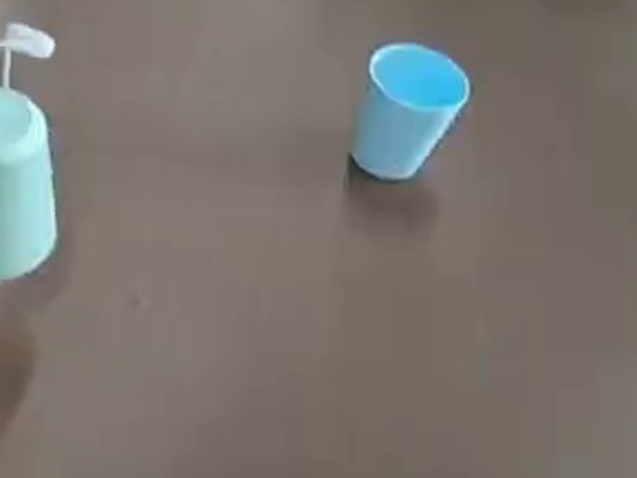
From end to end, how long is the blue cup seen at <417, 93>?
Answer:
10.4 cm
How far off is the blue cup seen at <417, 93> from whoever took this picture?
Answer:
67.3 cm
What gripper opening do I need for the blue cup seen at <417, 93>?
Answer:
6.5 cm
